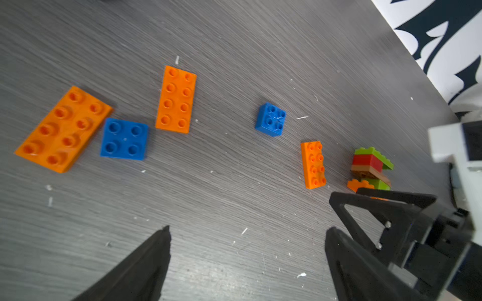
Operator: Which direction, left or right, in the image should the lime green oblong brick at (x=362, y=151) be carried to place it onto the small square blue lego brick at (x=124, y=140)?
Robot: left
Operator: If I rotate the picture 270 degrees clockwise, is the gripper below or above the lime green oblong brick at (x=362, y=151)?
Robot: below
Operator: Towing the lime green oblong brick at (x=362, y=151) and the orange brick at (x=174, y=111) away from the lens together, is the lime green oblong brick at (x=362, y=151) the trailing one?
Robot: no
